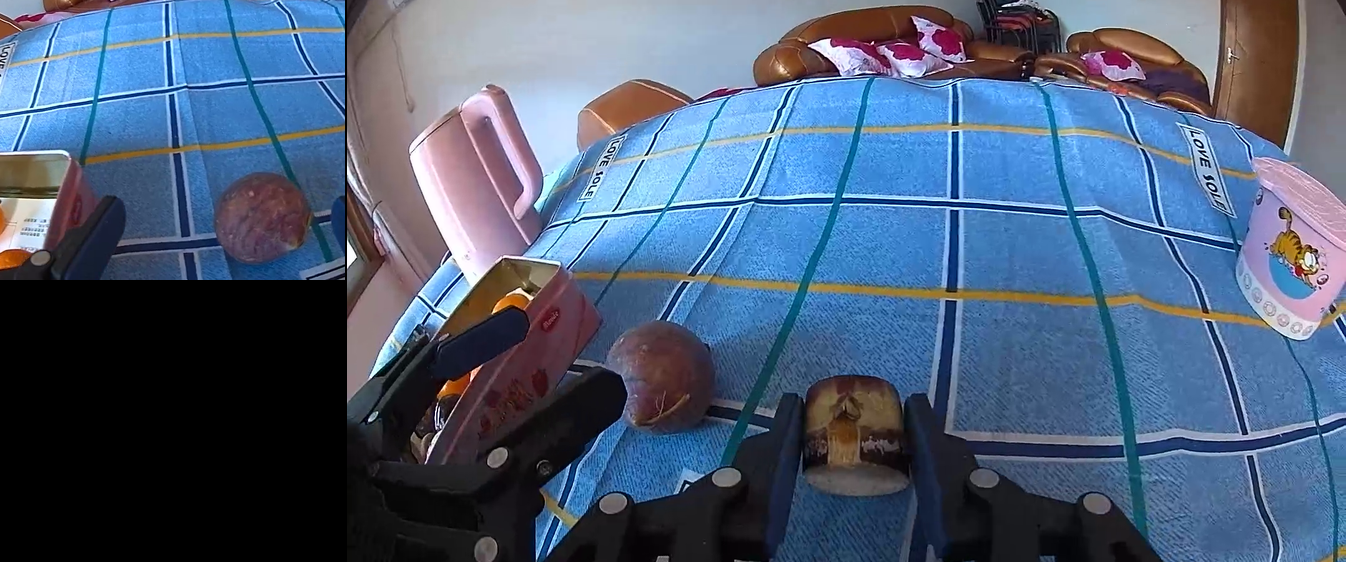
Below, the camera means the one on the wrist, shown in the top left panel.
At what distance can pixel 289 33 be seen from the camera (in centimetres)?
30.3

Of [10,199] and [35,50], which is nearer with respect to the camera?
[10,199]

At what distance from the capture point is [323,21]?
0.306 meters

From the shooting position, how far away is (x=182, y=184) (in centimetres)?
19.1

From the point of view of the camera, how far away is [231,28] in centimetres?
31.3

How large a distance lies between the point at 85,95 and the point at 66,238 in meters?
0.216

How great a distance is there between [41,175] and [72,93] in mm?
129

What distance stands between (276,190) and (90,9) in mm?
2008

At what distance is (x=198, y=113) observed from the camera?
24.5 cm

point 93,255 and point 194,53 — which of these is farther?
point 194,53

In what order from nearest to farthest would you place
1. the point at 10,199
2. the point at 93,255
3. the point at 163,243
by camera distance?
1. the point at 93,255
2. the point at 163,243
3. the point at 10,199

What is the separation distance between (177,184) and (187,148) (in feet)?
0.114

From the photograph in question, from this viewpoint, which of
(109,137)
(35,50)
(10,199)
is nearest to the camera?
(10,199)

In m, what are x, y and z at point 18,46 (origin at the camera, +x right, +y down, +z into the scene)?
(-0.218, -0.120, 0.333)

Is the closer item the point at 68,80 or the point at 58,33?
the point at 68,80

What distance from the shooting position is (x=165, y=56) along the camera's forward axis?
29.8 cm

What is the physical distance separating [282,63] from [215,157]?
0.149 metres

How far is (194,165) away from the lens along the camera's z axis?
202mm

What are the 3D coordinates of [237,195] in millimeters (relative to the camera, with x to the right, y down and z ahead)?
(30, 27, 130)

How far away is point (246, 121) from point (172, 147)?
6.6cm

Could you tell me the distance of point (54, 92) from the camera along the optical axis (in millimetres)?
291

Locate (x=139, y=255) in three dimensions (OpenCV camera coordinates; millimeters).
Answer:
(-22, 67, 156)

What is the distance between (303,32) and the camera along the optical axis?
0.301 metres
